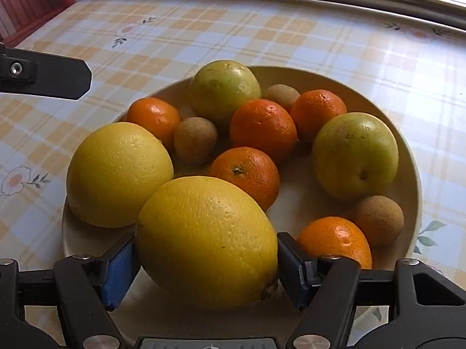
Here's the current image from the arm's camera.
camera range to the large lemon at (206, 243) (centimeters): 10.8
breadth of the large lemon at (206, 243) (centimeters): 5.0
